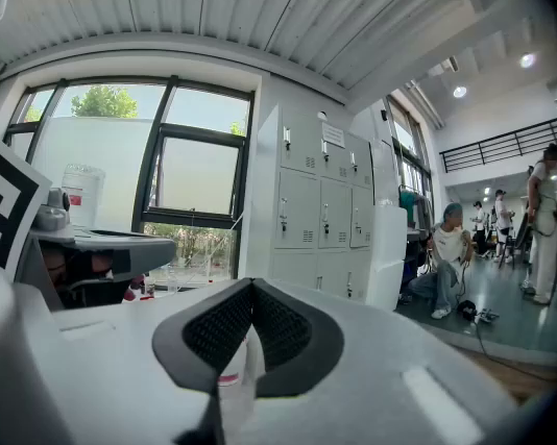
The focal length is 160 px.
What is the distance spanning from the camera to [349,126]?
5.609 feet

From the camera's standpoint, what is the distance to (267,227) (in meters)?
0.860

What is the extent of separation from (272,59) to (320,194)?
151.4 cm

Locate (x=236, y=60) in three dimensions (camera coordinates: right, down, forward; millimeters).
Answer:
(-365, -1589, 1045)

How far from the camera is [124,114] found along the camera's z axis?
0.858 m

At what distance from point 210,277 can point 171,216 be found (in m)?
0.659

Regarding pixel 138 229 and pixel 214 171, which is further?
pixel 214 171

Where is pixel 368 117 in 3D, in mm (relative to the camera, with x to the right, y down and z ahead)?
(1395, -1504, 1912)

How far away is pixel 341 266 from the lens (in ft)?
3.408

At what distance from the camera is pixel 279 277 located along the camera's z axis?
0.840 m

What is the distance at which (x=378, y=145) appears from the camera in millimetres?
1237

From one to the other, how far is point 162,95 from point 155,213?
1.201 metres

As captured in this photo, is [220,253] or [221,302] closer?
[221,302]

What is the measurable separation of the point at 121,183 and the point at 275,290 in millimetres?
1618

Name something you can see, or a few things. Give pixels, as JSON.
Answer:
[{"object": "window", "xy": [189, 178]}]

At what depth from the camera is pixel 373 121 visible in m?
1.968

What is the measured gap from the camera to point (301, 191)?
879 millimetres

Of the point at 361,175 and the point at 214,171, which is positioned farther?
the point at 214,171
